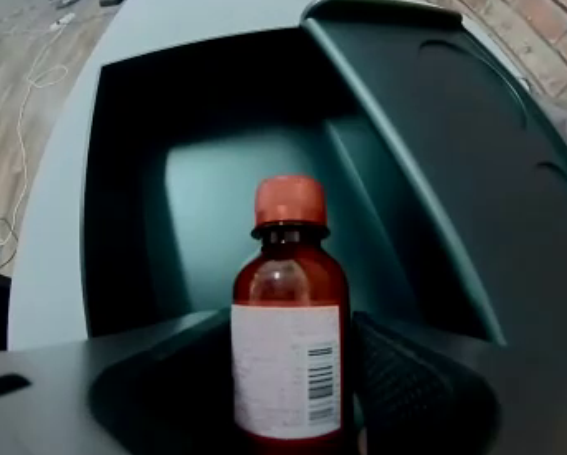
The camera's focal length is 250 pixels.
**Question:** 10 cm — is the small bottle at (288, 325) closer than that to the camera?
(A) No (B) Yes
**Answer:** B

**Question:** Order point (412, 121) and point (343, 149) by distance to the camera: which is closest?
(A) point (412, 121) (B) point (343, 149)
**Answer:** A

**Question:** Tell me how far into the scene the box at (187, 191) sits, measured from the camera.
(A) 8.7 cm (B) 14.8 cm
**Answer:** B

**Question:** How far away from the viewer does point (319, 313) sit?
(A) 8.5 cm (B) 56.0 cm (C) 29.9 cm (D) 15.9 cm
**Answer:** A

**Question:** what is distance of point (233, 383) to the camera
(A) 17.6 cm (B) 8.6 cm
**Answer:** B

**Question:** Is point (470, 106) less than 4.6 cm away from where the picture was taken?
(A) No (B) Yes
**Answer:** A

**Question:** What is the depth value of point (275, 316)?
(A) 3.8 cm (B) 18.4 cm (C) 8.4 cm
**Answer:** C

